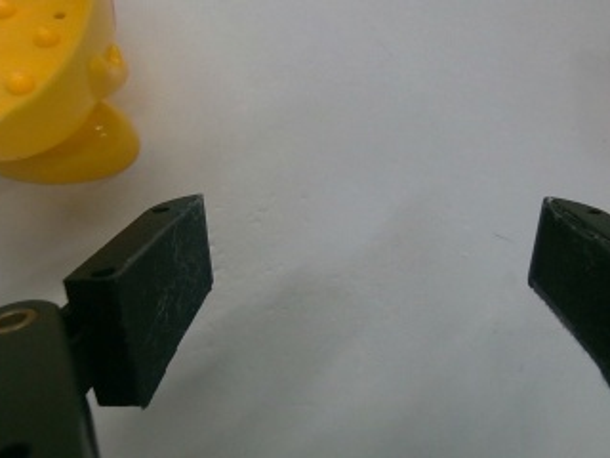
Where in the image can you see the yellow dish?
(21,86)

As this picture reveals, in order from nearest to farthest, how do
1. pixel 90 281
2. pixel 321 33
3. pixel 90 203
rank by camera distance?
pixel 90 281 < pixel 90 203 < pixel 321 33

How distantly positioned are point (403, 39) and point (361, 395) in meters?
0.167

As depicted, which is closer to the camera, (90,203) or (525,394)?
(525,394)

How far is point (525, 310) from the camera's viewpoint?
139mm

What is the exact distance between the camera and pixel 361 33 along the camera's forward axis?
20.0 centimetres

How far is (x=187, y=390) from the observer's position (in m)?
0.121

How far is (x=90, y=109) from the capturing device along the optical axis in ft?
0.399

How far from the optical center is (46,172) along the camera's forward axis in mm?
138

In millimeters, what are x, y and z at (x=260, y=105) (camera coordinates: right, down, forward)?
(-18, -51, 173)

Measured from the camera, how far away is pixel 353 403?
0.400 ft

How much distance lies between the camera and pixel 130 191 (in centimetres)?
15.0

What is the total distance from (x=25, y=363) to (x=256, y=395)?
71 millimetres

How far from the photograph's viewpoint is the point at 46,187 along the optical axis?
148 millimetres

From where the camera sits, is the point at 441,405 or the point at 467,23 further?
the point at 467,23

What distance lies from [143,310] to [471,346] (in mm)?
103

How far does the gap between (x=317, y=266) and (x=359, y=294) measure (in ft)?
0.056

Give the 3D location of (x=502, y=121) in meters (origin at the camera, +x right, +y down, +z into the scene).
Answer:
(0.090, -0.049, 0.181)
